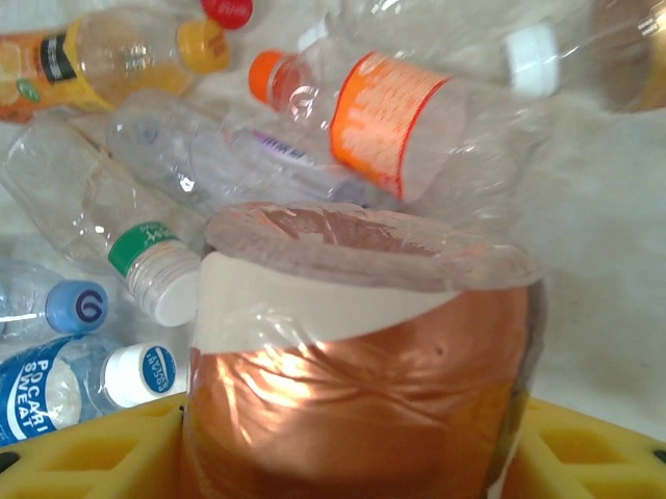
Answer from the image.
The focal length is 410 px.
The maximum extent of the white cap near (533, 52) is roughly 2.9 cm.
